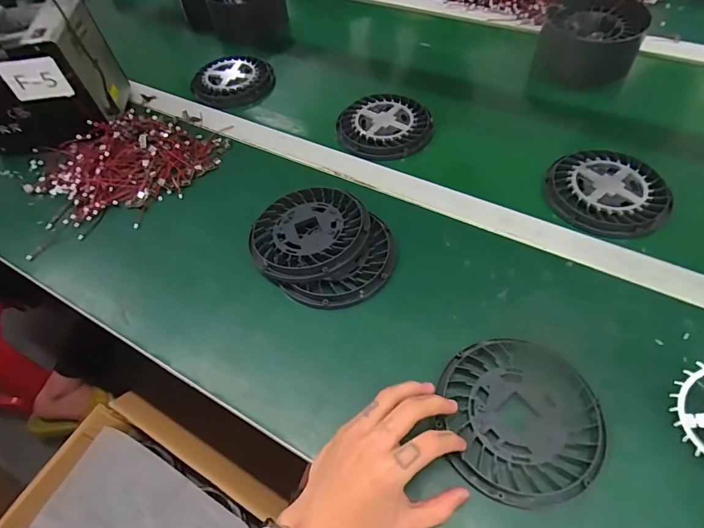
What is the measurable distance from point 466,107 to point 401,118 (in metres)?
0.765

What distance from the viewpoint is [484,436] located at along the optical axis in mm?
346

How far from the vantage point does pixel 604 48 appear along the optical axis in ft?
2.097

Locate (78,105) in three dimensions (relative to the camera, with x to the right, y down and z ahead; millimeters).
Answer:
(-385, -222, 601)

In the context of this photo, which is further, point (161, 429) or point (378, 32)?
point (378, 32)

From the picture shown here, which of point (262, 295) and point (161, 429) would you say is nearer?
point (262, 295)

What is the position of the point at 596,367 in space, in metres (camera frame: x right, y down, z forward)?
(0.220, 0.093, 0.386)

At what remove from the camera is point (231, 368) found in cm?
42.0

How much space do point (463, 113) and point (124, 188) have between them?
3.301 feet

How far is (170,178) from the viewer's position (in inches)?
22.43

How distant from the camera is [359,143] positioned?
587 mm

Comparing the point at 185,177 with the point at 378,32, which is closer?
the point at 185,177

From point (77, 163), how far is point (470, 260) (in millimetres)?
537

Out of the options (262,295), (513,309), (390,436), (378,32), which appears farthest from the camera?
(378,32)

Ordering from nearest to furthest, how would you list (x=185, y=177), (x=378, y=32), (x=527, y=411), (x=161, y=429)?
(x=527, y=411) < (x=185, y=177) < (x=161, y=429) < (x=378, y=32)

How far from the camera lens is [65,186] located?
0.560 m

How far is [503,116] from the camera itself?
122.2cm

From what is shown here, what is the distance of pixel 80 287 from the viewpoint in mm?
484

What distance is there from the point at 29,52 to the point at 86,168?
17.1 cm

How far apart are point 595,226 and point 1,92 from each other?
79.4 centimetres

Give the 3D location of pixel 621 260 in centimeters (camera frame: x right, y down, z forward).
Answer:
(27.8, -0.4, 44.2)

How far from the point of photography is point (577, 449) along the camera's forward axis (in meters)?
0.333

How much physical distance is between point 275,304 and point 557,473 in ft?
0.995
